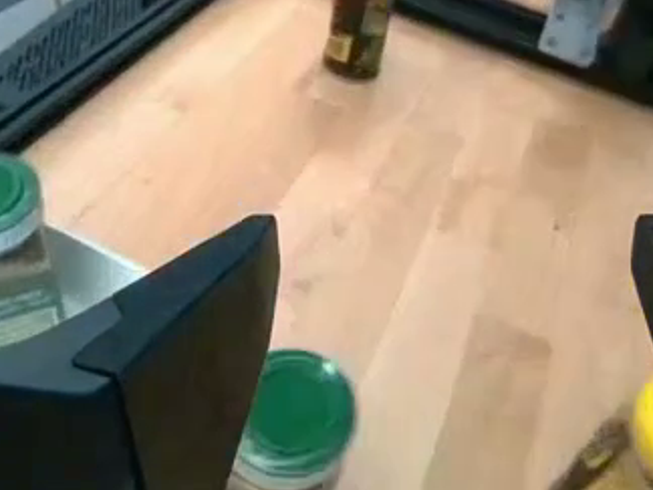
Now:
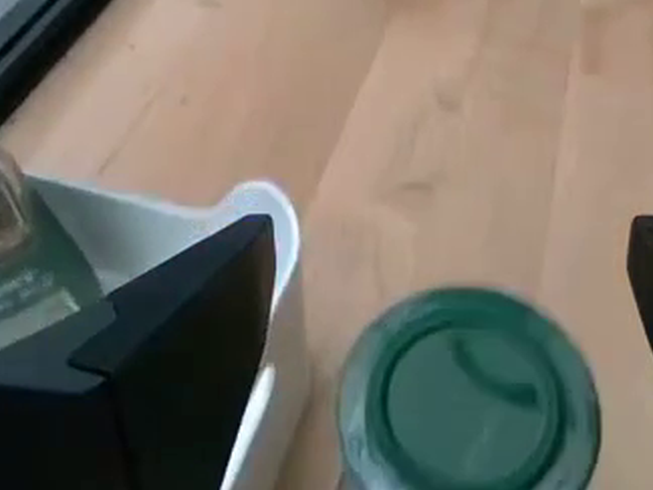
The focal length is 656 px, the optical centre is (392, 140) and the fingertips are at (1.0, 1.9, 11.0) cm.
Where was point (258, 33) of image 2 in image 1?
[214, 140]
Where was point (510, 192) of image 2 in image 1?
[365, 304]
